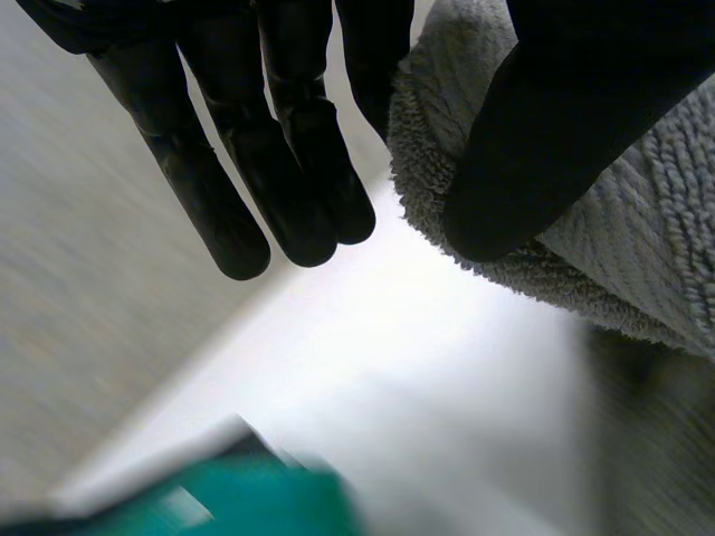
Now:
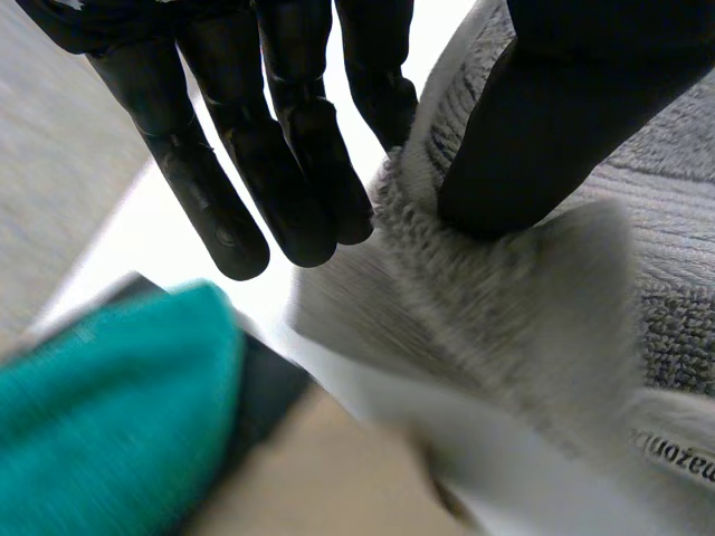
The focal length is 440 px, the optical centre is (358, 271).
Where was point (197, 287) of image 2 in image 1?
[320, 474]
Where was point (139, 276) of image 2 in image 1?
[247, 429]
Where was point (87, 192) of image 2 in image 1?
[207, 310]
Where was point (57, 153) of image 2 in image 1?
[192, 272]
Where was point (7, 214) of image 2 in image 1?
[135, 320]
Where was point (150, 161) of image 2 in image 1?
[268, 289]
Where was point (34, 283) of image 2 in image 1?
[135, 388]
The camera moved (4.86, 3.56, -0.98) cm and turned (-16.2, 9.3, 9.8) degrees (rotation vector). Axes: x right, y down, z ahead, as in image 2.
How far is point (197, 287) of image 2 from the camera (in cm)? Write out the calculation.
Same point in image 1: (320, 474)
Lens distortion: small
Corrected for the turn = (320, 474) rotated by (16.2, -9.3, -9.8) degrees = (276, 349)
Shift in x = 276 − 197 = 79 px
Pixels from centre = 276 − 358 = -82 px
Depth = (focal length × move right − pixels from centre × move ahead) / shift = (440 × 4.86 − (-82) × (-0.98)) / 79 = (2138.4 − 80.36) / 79 = 2058.04 / 79 = 26.1 cm
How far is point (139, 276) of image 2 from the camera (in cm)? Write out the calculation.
Same point in image 1: (247, 429)
Lens distortion: small
Corrected for the turn = (247, 429) rotated by (16.2, -9.3, -9.8) degrees = (195, 325)
Shift in x = 195 − 139 = 56 px
Pixels from centre = 195 − 358 = -163 px
Depth = (focal length × move right − pixels from centre × move ahead) / shift = (440 × 4.86 − (-163) × (-0.98)) / 56 = (2138.4 − 159.74) / 56 = 1978.66 / 56 = 35.3 cm
